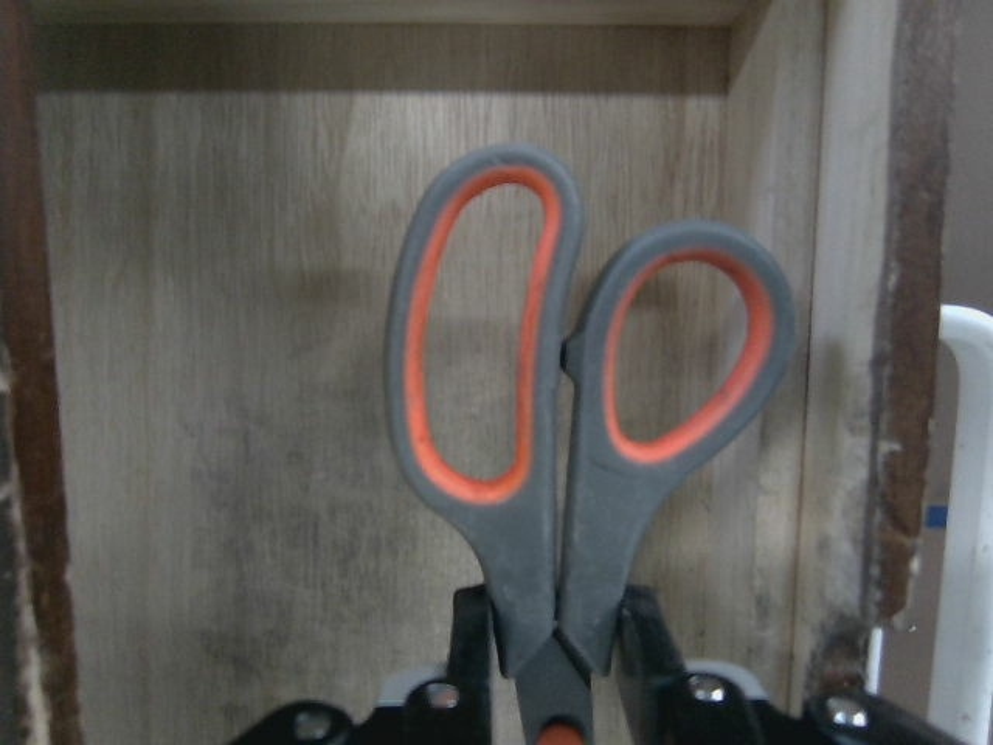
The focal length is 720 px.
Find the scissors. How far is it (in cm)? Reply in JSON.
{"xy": [553, 609], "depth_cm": 14.5}
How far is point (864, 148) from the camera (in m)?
0.132
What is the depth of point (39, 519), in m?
0.120
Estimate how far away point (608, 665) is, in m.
0.148
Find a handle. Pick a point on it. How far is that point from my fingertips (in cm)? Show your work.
Where the fingertips would meet: at (553, 634), depth ≈ 16.0 cm
Handle: at (505, 512), depth ≈ 14.2 cm
Ahead = object depth - fingertip depth = 14.2 - 16.0 = -1.8 cm
Right of the fingertips ≈ -1.1 cm
Down from the fingertips ≈ -3.1 cm
Total distance = sqrt(ahead^2 + right^2 + down^2) = sqrt((-1.8)^2 + (-1.1)^2 + (-3.1)^2) = 3.7 cm
